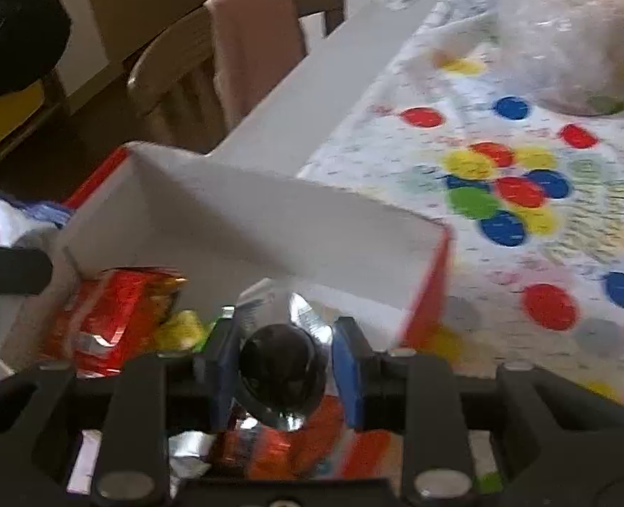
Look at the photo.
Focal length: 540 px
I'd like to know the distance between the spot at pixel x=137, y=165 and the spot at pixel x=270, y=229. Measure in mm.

122

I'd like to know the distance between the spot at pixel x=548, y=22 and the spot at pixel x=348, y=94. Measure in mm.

241

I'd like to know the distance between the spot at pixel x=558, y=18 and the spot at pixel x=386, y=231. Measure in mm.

327

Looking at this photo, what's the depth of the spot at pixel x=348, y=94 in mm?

599

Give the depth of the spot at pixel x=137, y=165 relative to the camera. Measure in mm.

417

